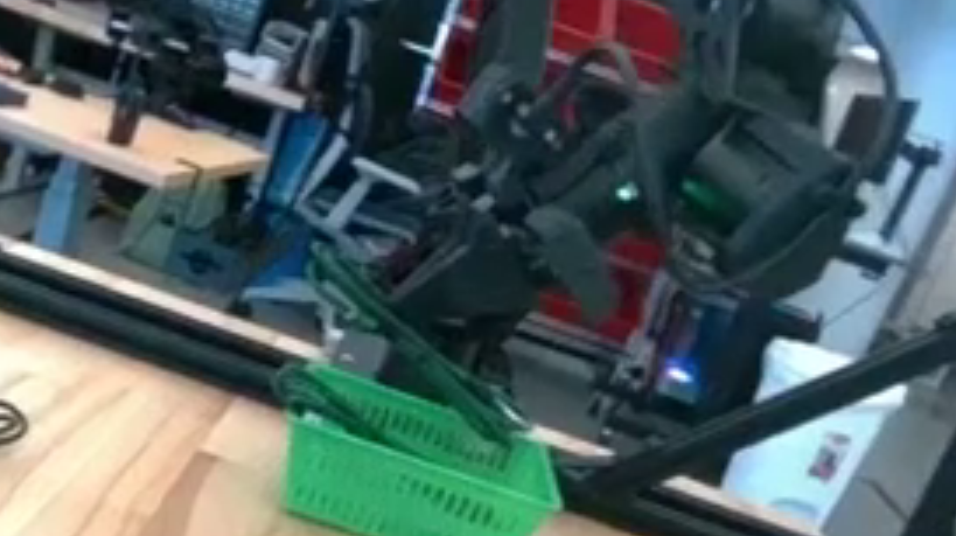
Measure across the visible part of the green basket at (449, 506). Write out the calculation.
True size ≈ 13.9 cm
Edge pixels: (291, 433), (543, 520)
Size in pixels = √((543 − 291)² + (520 − 433)²) = 267 px
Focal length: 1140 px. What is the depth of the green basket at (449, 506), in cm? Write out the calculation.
Depth = focal length × true size ÷ size in pixels = 1140 × 13.9 ÷ 267 = 59.3 cm
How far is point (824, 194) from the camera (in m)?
0.52
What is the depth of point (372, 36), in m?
4.08
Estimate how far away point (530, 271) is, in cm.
58.9
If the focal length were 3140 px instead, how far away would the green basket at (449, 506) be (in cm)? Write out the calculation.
Depth = focal length × true size ÷ size in pixels = 3140 × 13.9 ÷ 267 = 163.5 cm
